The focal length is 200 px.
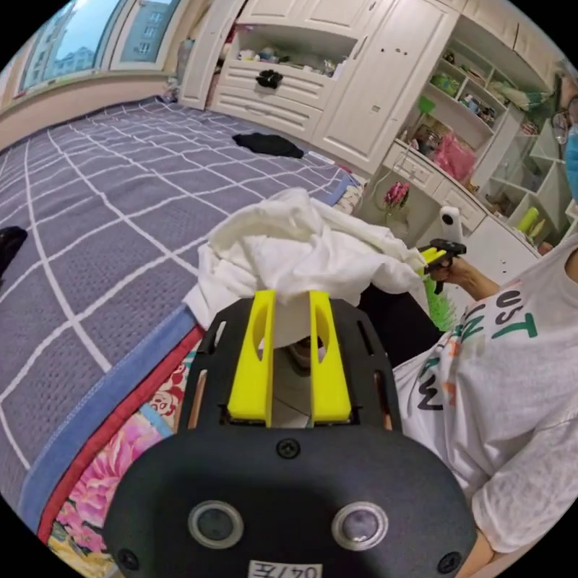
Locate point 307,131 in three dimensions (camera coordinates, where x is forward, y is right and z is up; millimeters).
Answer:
(1454, 156, 1366)

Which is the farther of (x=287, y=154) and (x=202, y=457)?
(x=287, y=154)

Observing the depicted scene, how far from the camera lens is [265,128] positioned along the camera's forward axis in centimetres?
155.9

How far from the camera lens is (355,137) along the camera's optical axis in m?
1.339

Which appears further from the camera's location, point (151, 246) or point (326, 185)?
point (326, 185)

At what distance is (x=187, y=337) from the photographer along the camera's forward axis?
0.954 ft

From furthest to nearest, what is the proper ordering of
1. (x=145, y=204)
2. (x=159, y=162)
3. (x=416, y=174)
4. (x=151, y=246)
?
(x=416, y=174), (x=159, y=162), (x=145, y=204), (x=151, y=246)

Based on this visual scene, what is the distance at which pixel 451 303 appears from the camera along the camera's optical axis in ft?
4.460

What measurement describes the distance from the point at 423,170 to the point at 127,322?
6.676ft

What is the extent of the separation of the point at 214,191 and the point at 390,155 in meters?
1.523

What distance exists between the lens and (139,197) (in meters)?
0.471

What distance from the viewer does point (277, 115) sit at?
1.451 meters

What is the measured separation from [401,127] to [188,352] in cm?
195.8

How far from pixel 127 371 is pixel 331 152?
1.906 meters

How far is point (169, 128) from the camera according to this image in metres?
1.036

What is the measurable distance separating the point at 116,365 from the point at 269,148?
146.9 cm

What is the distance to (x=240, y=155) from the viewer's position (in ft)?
3.226

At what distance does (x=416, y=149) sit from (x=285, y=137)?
1.240 m

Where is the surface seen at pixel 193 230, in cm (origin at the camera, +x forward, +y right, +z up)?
(45.7, -23.6, 14.5)

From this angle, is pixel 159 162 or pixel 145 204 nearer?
pixel 145 204

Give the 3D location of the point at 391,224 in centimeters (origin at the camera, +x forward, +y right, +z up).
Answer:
(215.6, 121.9, 76.8)

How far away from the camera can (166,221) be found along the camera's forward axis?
446 mm

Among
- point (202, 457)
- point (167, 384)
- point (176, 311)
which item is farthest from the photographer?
point (176, 311)
